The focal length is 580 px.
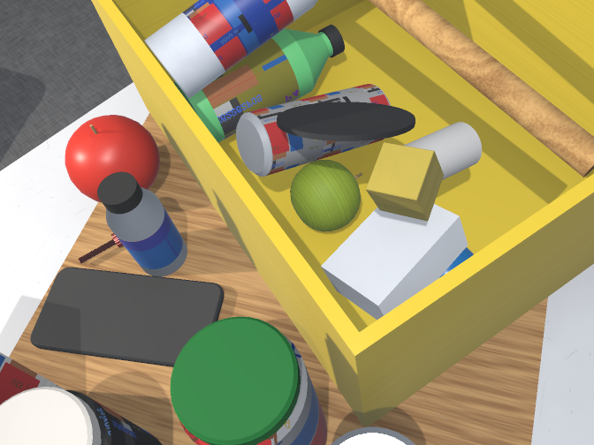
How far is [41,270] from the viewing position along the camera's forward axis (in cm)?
54.1

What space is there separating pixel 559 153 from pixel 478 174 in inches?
5.50

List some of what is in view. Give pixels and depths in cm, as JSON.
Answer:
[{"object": "bottle", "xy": [141, 224], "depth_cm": 45.5}, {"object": "jar", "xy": [245, 388], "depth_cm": 30.4}, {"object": "bolt", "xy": [101, 249], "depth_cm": 53.4}]

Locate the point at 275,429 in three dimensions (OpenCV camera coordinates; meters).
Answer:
(-0.011, 0.106, 0.299)

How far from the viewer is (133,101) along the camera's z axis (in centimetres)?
64.0

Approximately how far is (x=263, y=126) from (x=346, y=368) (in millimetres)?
202

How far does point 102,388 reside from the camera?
0.474 metres

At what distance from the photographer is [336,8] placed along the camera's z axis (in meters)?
0.659

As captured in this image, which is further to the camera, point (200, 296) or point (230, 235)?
point (230, 235)

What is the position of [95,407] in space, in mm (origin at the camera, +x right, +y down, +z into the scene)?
(-118, 109, 347)

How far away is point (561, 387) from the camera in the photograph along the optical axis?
42.6 centimetres

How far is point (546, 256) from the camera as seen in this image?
36.1 cm

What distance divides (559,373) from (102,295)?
0.379 m

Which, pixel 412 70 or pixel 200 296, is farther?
pixel 412 70

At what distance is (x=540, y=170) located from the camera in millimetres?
522

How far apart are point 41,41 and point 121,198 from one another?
4.756 ft

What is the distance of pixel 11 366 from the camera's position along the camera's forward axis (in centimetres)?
37.9

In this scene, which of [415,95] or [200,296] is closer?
[200,296]
